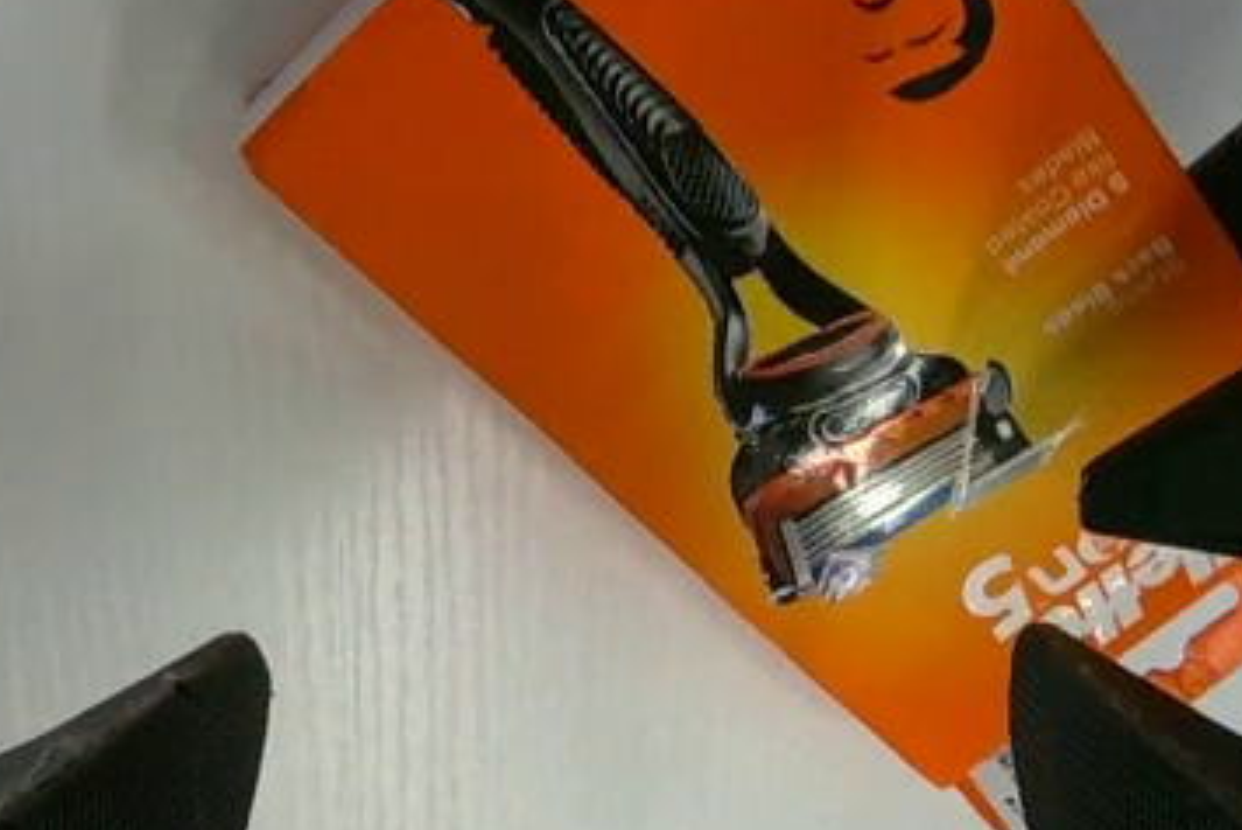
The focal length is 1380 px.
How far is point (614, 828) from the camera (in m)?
0.26
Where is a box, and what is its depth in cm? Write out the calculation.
Location: (725, 131)
Edges: (635, 512), (1093, 39)
Size in pixels = √((1093 − 635)² + (512 − 39)²) = 658 px
Physical size ≈ 9.9 cm
Depth = focal length × physical size / size in pixels = 1380 × 9.9 / 658 = 20.8 cm
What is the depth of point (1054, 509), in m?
0.23
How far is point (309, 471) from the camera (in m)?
0.22
